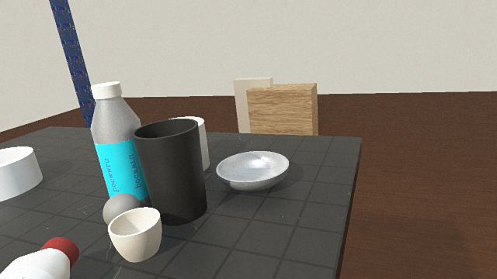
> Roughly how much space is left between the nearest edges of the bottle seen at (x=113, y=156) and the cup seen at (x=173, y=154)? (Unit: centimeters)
0.9 cm.
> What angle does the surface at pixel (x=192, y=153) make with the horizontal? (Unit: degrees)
87 deg.
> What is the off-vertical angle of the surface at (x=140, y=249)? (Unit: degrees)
12 deg.
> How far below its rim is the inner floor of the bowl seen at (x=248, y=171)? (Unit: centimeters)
1.9 cm.
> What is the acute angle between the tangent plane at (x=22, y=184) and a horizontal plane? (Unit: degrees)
90 deg.
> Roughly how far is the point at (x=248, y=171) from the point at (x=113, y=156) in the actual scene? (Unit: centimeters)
17.4 cm.
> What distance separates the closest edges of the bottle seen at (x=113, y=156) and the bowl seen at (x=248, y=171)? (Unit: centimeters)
7.9 cm.
